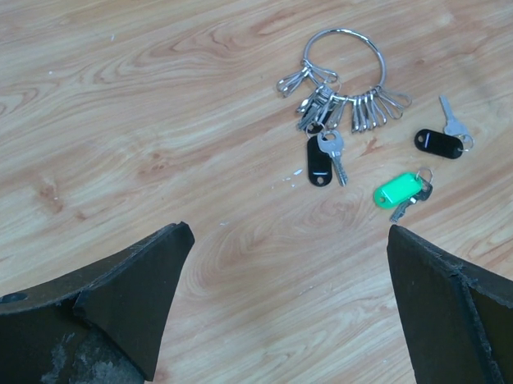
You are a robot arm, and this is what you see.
<question>The green key at [398, 190], relative to the gripper: left side or right side?</question>
<answer>right</answer>
<question>Along the gripper's pointing direction, would the green key at [398, 190] lie beyond a 5.9 centimetres advance?</question>
<answer>yes</answer>
